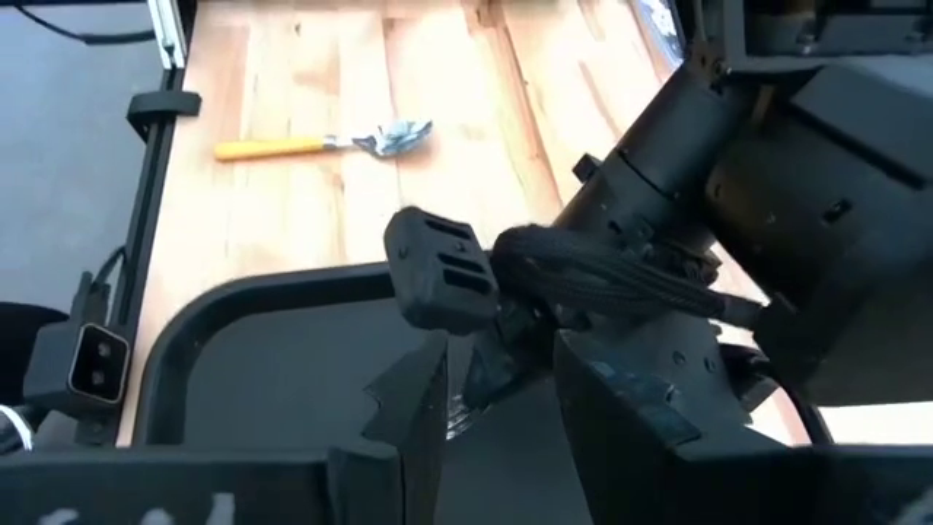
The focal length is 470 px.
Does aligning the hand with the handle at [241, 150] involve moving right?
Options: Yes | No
No
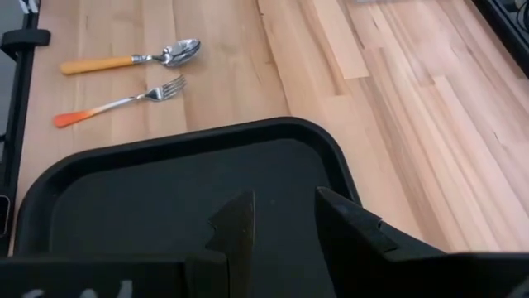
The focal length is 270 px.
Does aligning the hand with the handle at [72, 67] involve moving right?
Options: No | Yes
No
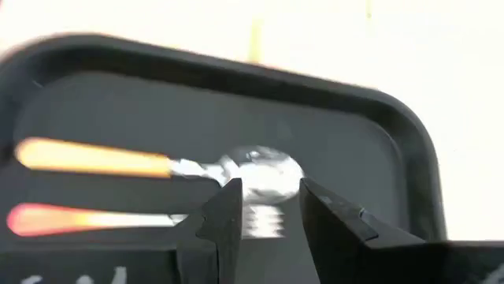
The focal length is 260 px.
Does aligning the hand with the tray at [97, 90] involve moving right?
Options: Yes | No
No
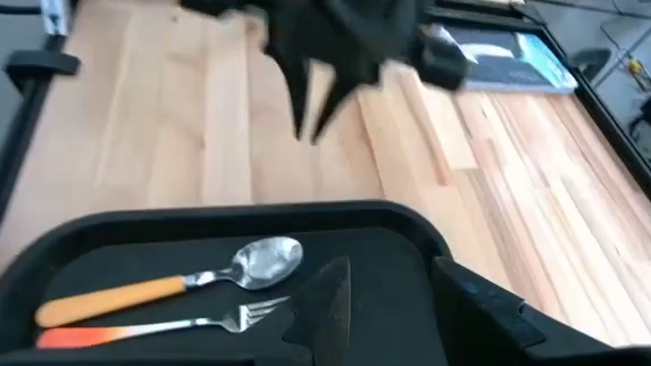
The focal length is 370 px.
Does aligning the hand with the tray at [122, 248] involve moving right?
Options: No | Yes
No
